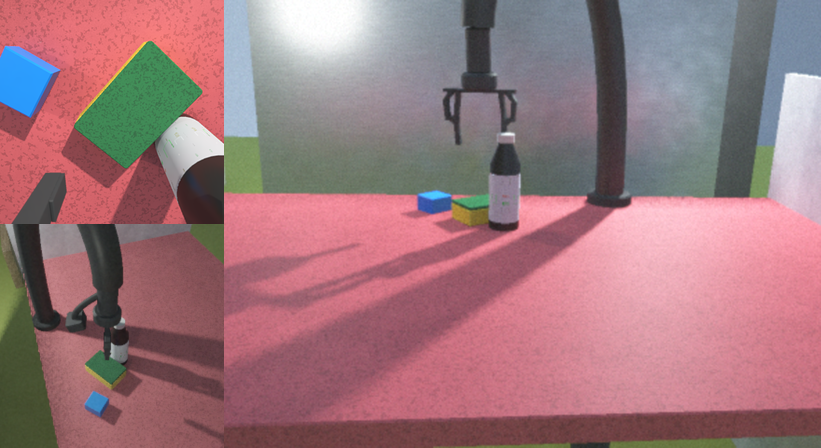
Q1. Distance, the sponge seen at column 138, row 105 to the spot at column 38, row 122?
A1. 108 mm.

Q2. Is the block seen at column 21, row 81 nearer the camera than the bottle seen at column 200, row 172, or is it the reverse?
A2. The bottle.

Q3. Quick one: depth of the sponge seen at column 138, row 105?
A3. 193 mm.

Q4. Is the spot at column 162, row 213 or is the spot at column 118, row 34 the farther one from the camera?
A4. The spot at column 162, row 213.

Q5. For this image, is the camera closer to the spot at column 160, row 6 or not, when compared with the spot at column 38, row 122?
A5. Yep.

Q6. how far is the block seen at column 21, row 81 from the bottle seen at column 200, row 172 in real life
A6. 157 mm.

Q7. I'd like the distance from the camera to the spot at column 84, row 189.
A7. 256 mm.

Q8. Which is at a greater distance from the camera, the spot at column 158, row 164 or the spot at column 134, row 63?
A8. The spot at column 158, row 164.

